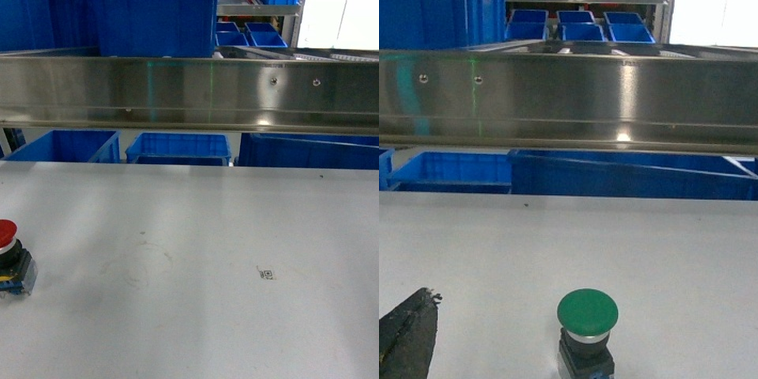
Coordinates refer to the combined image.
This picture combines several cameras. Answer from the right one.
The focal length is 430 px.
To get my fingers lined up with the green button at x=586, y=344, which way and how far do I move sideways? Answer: left 3 millimetres
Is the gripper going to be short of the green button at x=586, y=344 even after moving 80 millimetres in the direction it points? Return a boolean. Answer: true
